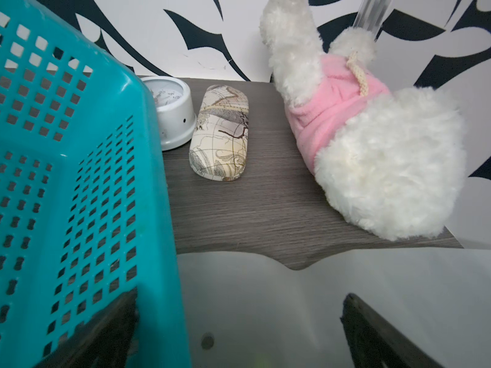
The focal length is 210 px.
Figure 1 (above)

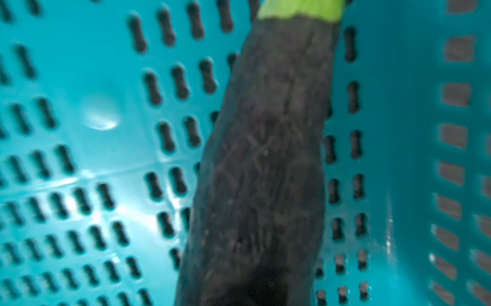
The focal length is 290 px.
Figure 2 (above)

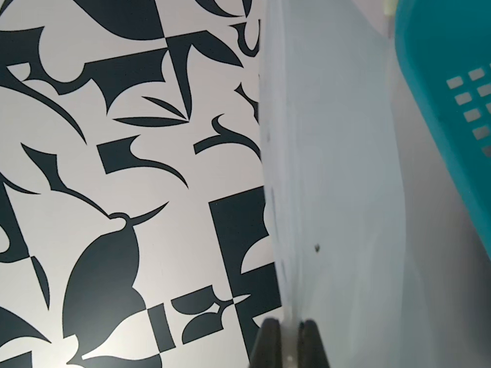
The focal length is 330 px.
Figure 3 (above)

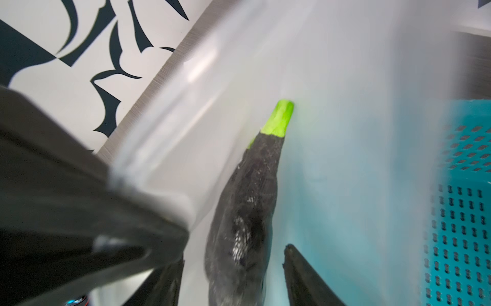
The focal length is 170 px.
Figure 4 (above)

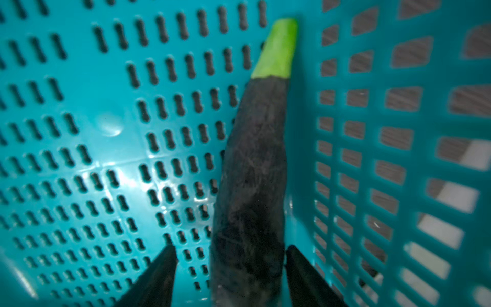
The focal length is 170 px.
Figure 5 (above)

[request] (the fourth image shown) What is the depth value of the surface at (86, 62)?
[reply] 42.3 cm.
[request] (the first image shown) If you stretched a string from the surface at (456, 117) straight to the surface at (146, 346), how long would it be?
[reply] 21.6 cm.
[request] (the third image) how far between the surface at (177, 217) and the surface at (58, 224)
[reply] 21.5 cm.
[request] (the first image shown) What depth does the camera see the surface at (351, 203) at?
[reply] 14.1 cm.
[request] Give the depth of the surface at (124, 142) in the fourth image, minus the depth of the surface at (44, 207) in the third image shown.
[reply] -25.5 cm.
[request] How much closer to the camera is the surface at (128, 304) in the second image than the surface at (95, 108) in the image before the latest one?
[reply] 36.5 cm.
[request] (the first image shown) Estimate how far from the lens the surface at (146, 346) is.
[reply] 7.7 cm.
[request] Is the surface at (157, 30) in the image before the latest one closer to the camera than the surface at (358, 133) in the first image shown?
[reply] No.
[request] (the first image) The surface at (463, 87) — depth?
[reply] 25.2 cm.
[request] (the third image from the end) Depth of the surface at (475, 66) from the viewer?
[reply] 17.0 cm.
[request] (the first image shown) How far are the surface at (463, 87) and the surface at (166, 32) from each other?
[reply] 43.1 cm.
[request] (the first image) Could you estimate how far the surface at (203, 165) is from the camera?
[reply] 19.8 cm.
